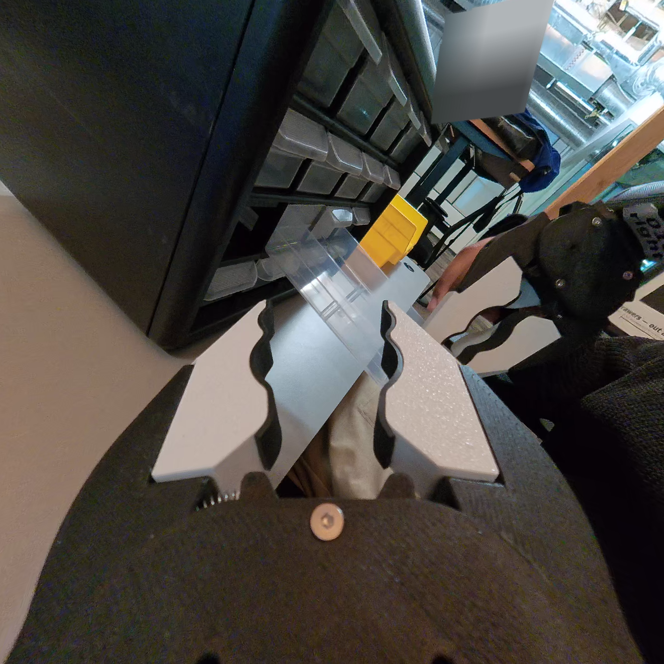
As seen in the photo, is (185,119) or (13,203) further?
(13,203)

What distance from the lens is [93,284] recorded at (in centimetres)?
18.5

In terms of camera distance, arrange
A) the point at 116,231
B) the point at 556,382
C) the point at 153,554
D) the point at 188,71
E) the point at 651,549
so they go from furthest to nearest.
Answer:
the point at 556,382 → the point at 651,549 → the point at 116,231 → the point at 188,71 → the point at 153,554

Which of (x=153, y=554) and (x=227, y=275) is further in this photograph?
(x=227, y=275)

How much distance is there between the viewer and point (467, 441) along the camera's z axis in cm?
6.9

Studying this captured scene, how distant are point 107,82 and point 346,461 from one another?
362 millimetres

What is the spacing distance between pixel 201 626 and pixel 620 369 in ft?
1.351

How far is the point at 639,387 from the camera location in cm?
24.3

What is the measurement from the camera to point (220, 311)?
0.676 ft

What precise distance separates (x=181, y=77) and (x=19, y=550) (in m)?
0.182

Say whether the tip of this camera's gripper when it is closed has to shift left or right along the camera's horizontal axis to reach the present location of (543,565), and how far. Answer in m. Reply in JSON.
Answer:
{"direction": "right", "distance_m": 0.036}

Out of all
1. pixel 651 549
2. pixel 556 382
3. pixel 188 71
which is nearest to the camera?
pixel 188 71

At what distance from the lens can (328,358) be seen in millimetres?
279

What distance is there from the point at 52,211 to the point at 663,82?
4754 mm

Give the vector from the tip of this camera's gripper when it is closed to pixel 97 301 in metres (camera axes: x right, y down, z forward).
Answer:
(-0.151, -0.005, 0.026)

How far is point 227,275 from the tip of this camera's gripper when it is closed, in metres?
0.076

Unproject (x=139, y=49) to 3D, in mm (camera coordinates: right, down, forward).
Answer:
(-72, -105, 104)

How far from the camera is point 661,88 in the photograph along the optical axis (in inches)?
106.69

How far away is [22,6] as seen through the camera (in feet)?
0.393

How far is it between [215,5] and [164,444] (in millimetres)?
132

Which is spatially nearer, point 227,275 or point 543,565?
point 543,565

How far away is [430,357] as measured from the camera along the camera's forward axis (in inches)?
3.78

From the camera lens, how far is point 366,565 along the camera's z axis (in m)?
0.045

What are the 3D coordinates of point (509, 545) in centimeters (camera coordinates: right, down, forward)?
(3.2, 3.8, 5.0)

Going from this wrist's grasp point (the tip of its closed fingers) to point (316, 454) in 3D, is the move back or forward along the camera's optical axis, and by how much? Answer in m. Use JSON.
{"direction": "forward", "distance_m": 0.215}

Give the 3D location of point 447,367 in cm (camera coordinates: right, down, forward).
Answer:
(3.8, 1.2, 9.2)

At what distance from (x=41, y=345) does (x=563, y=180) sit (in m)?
6.406
